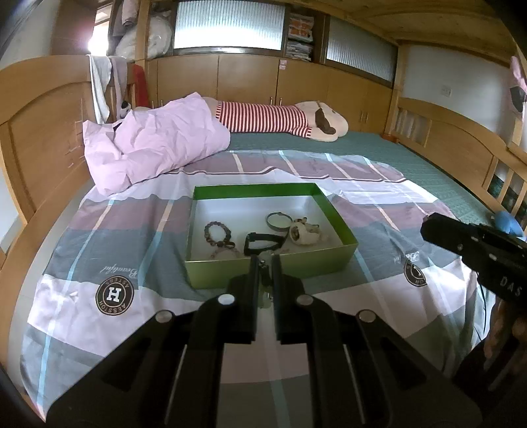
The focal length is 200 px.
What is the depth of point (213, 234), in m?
0.394
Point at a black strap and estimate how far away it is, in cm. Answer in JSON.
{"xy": [263, 241], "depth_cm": 38.6}
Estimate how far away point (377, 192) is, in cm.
60.7
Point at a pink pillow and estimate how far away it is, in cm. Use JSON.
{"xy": [158, 141], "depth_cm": 55.1}
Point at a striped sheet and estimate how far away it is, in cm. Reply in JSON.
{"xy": [115, 230], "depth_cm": 36.5}
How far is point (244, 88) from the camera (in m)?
1.101
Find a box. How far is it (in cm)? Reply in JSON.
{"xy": [318, 264], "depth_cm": 31.2}
